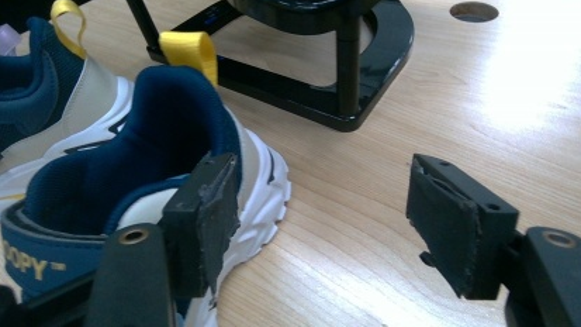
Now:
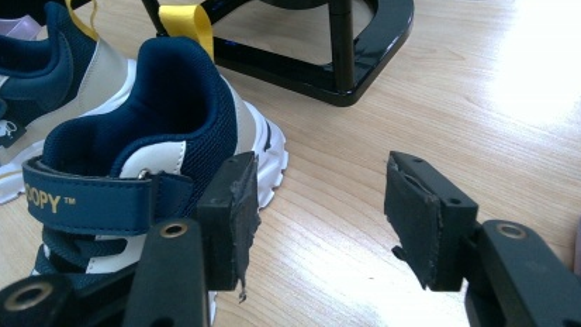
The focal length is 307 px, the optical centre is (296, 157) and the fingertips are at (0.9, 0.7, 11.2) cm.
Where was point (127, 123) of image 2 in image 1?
[121, 158]
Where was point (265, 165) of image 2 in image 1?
[269, 199]
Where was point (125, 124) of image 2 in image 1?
[119, 159]
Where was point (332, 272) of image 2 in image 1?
[341, 317]
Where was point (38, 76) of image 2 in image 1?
[18, 98]
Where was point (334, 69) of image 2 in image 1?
[337, 93]
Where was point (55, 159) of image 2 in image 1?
[39, 207]
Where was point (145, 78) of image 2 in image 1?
[142, 108]
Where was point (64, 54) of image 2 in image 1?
[48, 74]
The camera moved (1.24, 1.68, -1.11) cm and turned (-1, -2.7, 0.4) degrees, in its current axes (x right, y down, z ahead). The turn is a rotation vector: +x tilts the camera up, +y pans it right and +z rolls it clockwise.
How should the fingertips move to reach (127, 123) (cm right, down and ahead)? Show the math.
Match in image 1: (121, 158)
Lens distortion: small
Without the rotation = (121, 158) rotated by (1, 2.7, -0.4) degrees = (140, 154)
Parallax in y = 154 − 123 = 31 px
Pixels from centre = 154 − 157 = -3 px
Depth = (focal length × move down − pixels from centre × move ahead) ÷ parallax = (307 × 1.68 − (-3) × (-1.11)) ÷ 31 = (515.76 − 3.33) ÷ 31 = 512.43 ÷ 31 = 16.5 cm
Right of the camera = (x − centre x) × depth ÷ focal length = (127 − 296) × 16.5 ÷ 307 = -9.1 cm
Down from the camera = (y − centre y) × depth ÷ focal length = (123 − 157) × 16.5 ÷ 307 = -1.8 cm
Offset = (right, down, depth) − fingertips = (-9.1, -1.8, 16.5) − (0.9, 0.7, 11.2) = (-10.0, -2.5, 5.3) cm
If I closed now, would that point be between the fingertips? no
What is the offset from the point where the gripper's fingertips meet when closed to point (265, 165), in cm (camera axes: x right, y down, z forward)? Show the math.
Match in image 1: (269, 199)
Lens distortion: small
Without the rotation = (269, 199) rotated by (1, 2.7, -0.4) degrees = (284, 194)
Parallax in y = 194 − 165 = 29 px
Pixels from centre = 194 − 157 = 37 px
Depth = (focal length × move down − pixels from centre × move ahead) ÷ parallax = (307 × 1.68 − 37 × (-1.11)) ÷ 29 = (515.76 − (-41.07)) ÷ 29 = 556.83 ÷ 29 = 19.2 cm
Right of the camera = (x − centre x) × depth ÷ focal length = (265 − 296) × 19.2 ÷ 307 = -1.9 cm
Down from the camera = (y − centre y) × depth ÷ focal length = (165 − 157) × 19.2 ÷ 307 = 0.5 cm
Offset = (right, down, depth) − fingertips = (-1.9, 0.5, 19.2) − (0.9, 0.7, 11.2) = (-2.8, -0.2, 8.0) cm
If I closed now, would that point be between the fingertips? no
